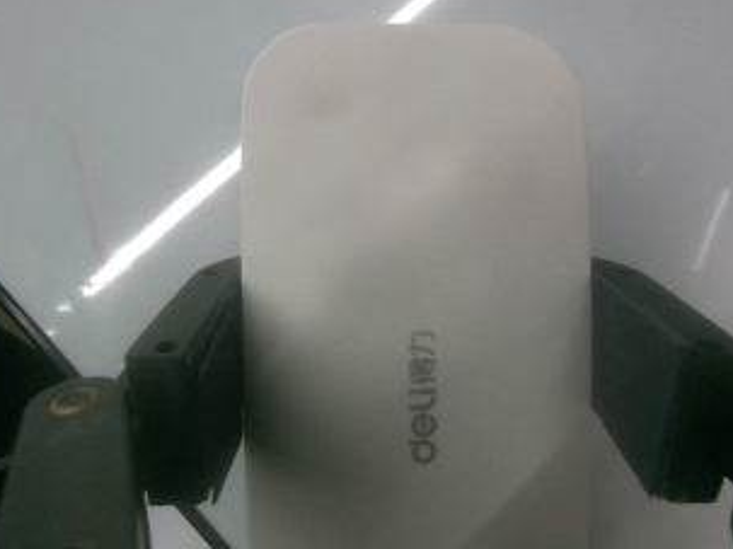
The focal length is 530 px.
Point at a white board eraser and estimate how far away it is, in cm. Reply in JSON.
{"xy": [417, 255], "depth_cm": 9.1}
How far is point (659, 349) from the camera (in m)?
0.07
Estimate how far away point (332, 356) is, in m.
0.09
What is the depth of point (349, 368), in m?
0.09
